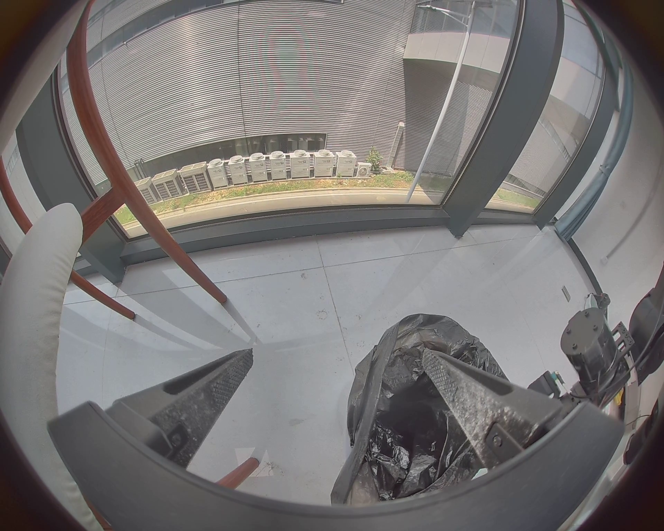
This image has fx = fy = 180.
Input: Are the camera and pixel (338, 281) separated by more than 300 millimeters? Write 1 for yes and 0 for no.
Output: 1
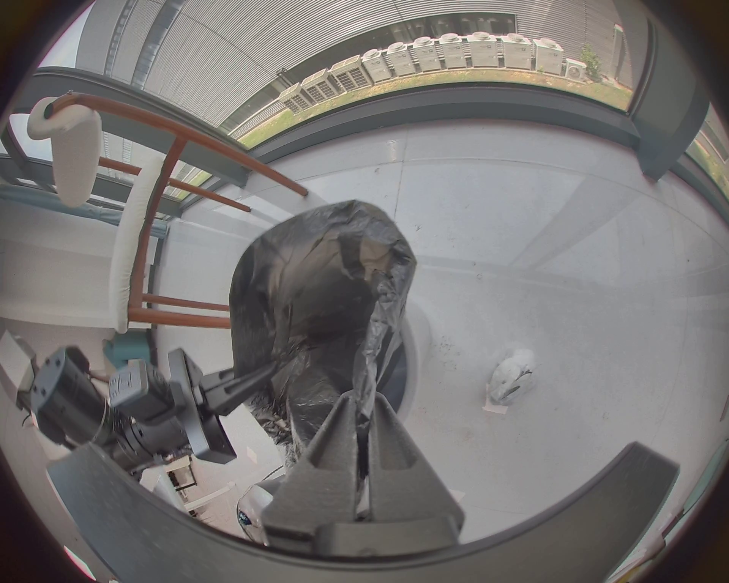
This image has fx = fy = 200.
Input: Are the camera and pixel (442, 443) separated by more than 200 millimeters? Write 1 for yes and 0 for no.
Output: 1
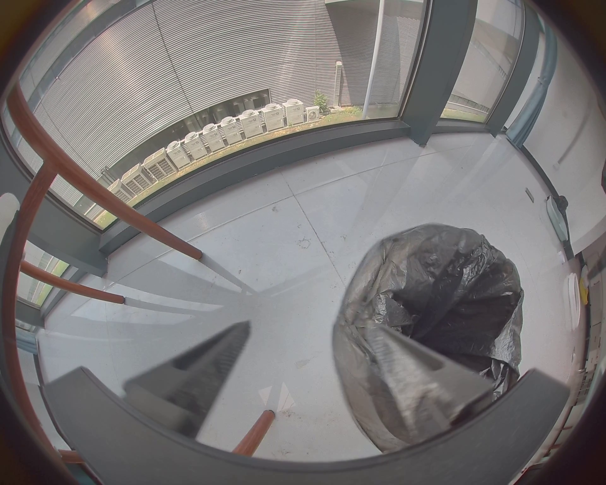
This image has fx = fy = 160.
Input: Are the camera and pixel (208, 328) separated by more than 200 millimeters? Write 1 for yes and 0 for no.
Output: 1
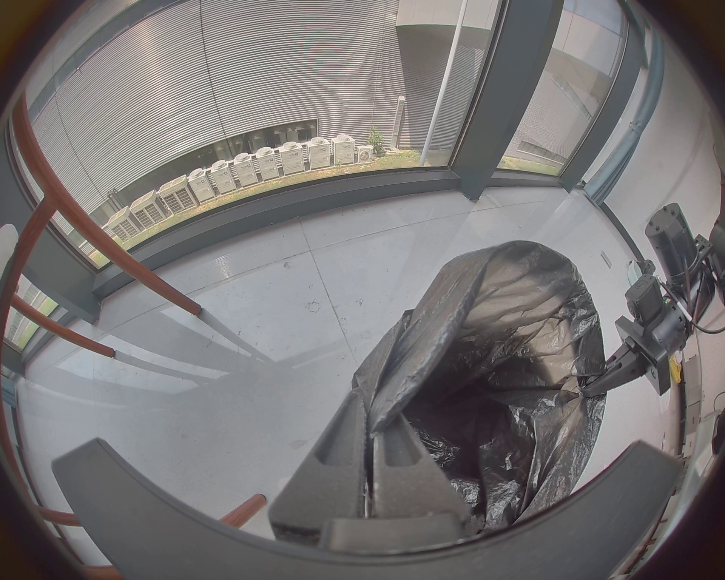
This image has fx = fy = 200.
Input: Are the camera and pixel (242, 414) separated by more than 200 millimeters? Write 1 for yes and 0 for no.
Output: 1
